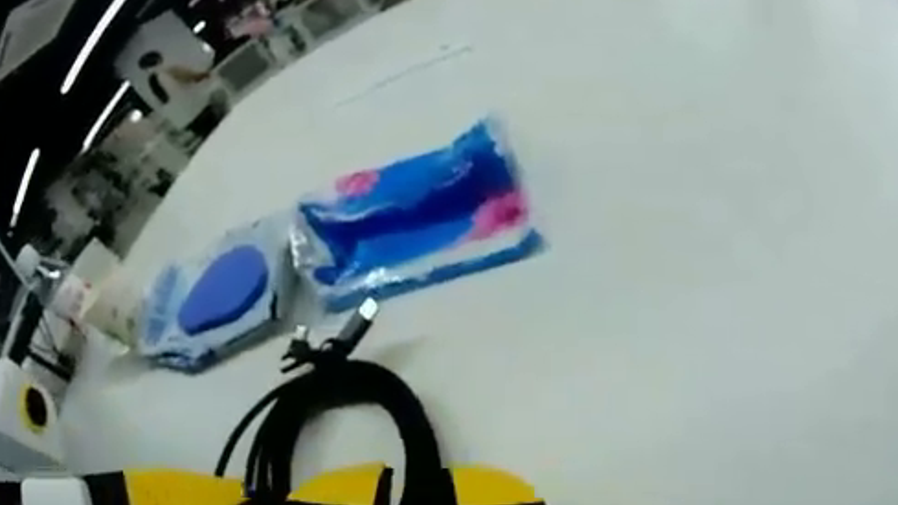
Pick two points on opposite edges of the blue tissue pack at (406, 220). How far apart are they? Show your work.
Actual size ≈ 13.7 cm
Edges: (294, 258), (521, 182)
Size in pixels = √((521 − 294)² + (258 − 182)²) = 239 px
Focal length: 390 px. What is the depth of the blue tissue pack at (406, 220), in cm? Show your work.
Depth = focal length × actual size / size in pixels = 390 × 13.7 / 239 = 22.4 cm
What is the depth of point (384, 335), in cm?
18.9
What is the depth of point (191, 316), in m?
0.28
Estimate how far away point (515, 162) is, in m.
0.22
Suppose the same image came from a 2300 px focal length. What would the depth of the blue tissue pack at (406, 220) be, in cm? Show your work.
Depth = focal length × actual size / size in pixels = 2300 × 13.7 / 239 = 131.8 cm
